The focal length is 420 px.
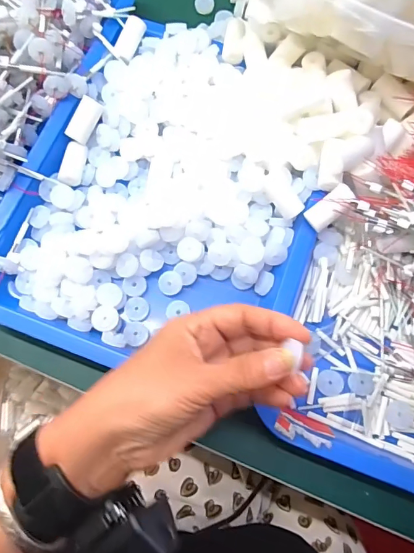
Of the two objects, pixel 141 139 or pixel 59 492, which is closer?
pixel 59 492

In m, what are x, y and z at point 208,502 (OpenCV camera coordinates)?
(0.001, 0.223, 0.422)

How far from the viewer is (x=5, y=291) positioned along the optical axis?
1.145 feet

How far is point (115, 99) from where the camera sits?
396 millimetres

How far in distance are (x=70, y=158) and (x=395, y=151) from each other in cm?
29.4

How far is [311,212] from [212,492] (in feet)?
0.951

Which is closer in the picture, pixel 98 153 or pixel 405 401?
pixel 405 401

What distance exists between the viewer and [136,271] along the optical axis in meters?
0.366

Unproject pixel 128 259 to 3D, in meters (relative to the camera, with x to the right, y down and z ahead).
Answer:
(-0.068, -0.015, 0.360)

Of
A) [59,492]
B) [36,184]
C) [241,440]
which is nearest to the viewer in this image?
[59,492]

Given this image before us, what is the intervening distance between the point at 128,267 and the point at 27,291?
3.46 inches

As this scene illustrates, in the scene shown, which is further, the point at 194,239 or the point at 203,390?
the point at 194,239

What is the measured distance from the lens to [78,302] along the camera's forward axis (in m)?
0.349

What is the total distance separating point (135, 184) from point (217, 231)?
9.8cm

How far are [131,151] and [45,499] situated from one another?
29.0 centimetres

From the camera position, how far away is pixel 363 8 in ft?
1.005

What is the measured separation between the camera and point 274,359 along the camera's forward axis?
234mm

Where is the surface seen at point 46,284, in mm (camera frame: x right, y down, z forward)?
(-136, 7, 354)

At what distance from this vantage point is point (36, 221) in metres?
0.374

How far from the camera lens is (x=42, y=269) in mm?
356

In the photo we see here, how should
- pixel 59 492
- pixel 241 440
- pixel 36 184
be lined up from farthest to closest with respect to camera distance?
pixel 36 184
pixel 241 440
pixel 59 492

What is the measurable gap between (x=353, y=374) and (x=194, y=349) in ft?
0.540

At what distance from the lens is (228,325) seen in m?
0.261
